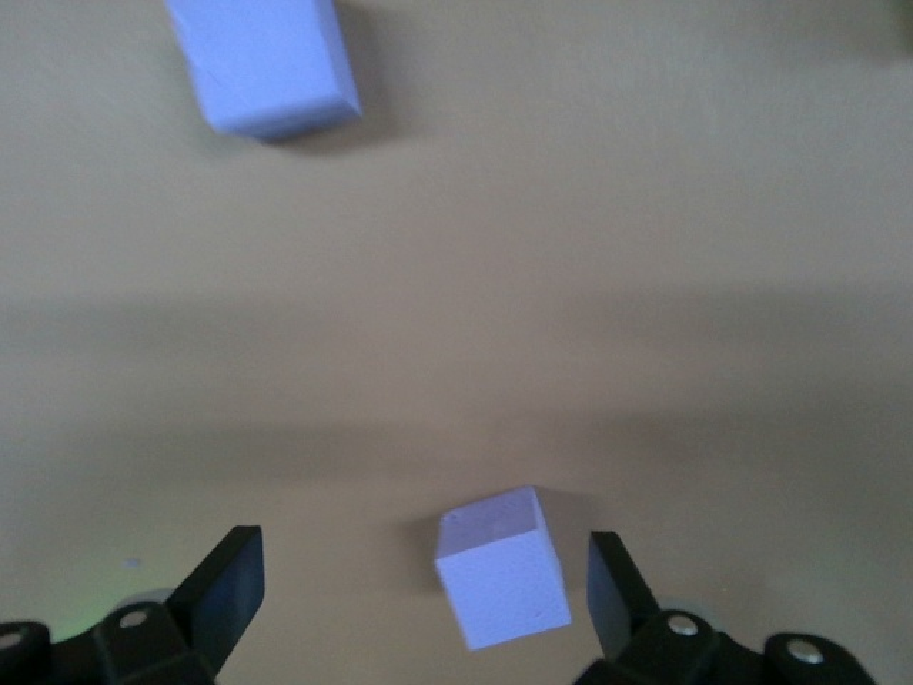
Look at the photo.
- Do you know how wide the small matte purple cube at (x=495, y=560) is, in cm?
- About 6.2 centimeters, judging by the image.
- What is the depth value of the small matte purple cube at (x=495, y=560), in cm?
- Maybe 29.4 centimeters.
